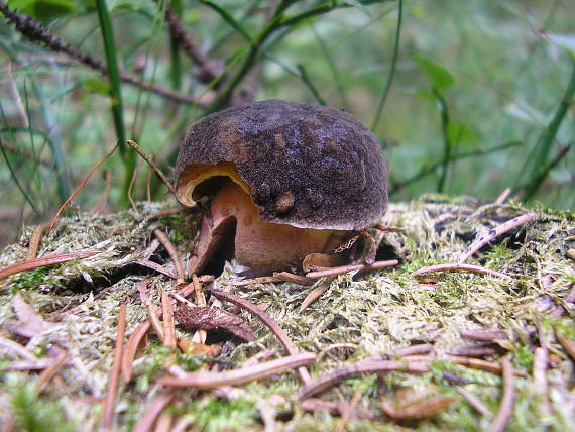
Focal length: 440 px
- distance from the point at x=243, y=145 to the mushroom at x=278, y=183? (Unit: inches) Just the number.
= 0.3
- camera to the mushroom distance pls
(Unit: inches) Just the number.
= 2.7
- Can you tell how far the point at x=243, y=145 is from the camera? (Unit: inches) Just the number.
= 2.8
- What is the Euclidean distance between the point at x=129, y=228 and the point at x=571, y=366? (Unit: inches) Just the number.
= 3.1
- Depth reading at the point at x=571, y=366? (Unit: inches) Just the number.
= 2.3
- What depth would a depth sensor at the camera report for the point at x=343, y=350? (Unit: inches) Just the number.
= 2.5
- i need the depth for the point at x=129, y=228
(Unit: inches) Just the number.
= 3.6
